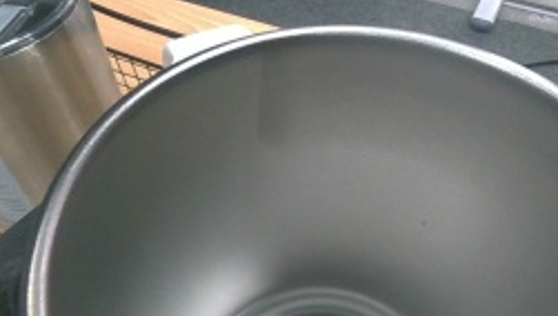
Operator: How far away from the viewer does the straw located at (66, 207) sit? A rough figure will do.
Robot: not found
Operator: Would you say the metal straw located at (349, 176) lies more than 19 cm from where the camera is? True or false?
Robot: no metal straw in this image
Operator: How far is the surface at (467, 263) from where the picture was taken? A rough figure will do.
Robot: 10 cm
Operator: Tell me the distance from the viewpoint to the surface at (414, 101). A rough figure will do.
Robot: 9 cm
